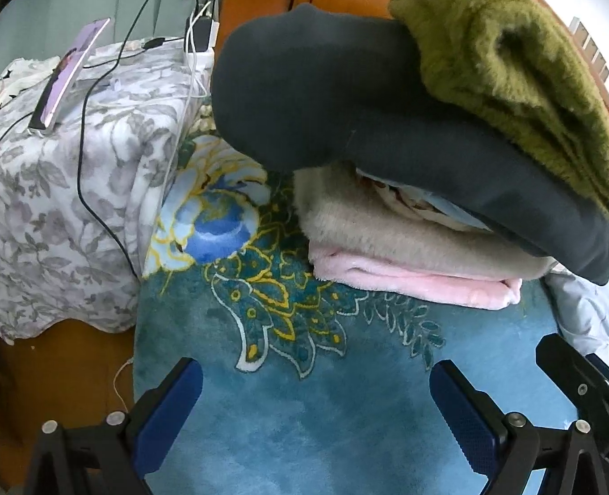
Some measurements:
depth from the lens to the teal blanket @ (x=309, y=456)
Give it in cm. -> ~14.9 centimeters
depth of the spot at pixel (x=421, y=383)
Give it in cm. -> ~20.1 centimeters
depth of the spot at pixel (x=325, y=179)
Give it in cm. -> ~18.4 centimeters
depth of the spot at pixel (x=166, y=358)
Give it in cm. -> ~17.3 centimeters
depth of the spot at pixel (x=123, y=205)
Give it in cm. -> ~26.1 centimeters
